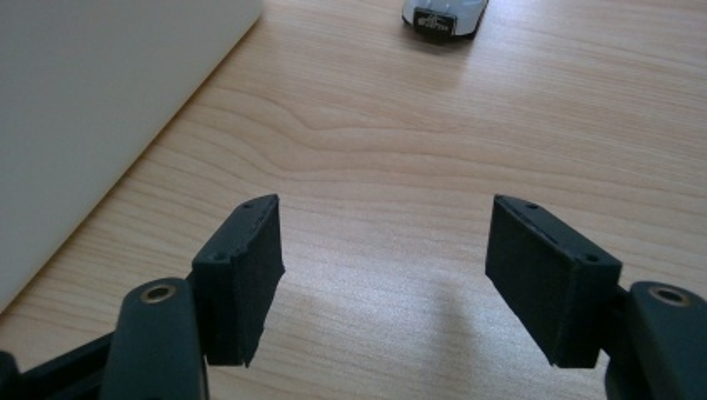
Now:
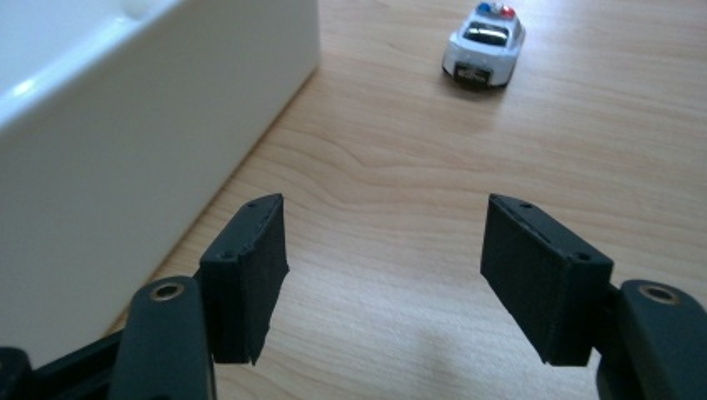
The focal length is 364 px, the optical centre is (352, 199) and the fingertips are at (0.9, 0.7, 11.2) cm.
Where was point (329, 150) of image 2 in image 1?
[270, 111]
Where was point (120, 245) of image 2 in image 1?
out of view
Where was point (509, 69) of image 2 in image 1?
[475, 17]
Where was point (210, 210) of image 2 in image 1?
[126, 182]
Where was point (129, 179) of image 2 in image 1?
out of view
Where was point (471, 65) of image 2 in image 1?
[431, 12]
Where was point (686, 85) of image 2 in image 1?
[667, 36]
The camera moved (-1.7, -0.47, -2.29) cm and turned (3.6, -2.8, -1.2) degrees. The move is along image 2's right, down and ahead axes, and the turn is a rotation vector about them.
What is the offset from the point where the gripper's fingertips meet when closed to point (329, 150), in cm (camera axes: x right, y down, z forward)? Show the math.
Same point in image 1: (270, 111)
Lens distortion: small
With the camera's turn undone = (270, 111) rotated by (-3.6, 2.8, 1.2) degrees = (291, 134)
Disparity in x = 291 − 329 = -38 px
Pixels from centre = 291 − 352 = -61 px
Depth = (focal length × move right − pixels from centre × move ahead) / disparity = (364 × (-1.7) − (-61) × (-2.29)) / (-38) = (-618.8 − 139.69) / (-38) = -758.49 / (-38) = 20.0 cm
Right of the camera = (x − centre x) × depth / focal length = (329 − 352) × 20.0 / 364 = -1.3 cm
Down from the camera = (y − centre y) × depth / focal length = (150 − 199) × 20.0 / 364 = -2.7 cm
From the fingertips = (right, down, depth) − fingertips = (-1.3, -2.7, 20.0) − (0.9, 0.7, 11.2) = (-2.2, -3.4, 8.8) cm
Between the fingers? no
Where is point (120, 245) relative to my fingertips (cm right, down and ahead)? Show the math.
Same point in image 1: out of view, so can't triangulate
Estimated depth ≈ 13.4 cm
Right of the camera = (x − centre x) × depth / focal length = (120 − 352) × 13.4 / 364 = -8.5 cm
Down from the camera = (y − centre y) × depth / focal length = (245 − 199) × 13.4 / 364 = 1.7 cm
From the fingertips = (right, down, depth) − fingertips = (-8.5, 1.7, 13.4) − (0.9, 0.7, 11.2) = (-9.4, 1.0, 2.2) cm
Between the fingers? no
